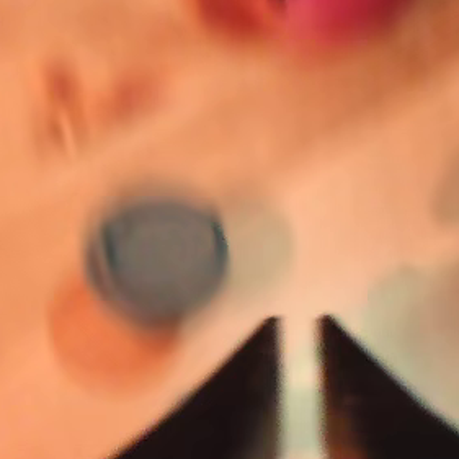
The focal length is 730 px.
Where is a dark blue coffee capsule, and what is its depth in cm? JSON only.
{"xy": [155, 258], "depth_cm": 22.4}
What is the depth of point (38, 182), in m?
0.23
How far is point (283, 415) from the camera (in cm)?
20.7
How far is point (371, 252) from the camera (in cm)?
23.5
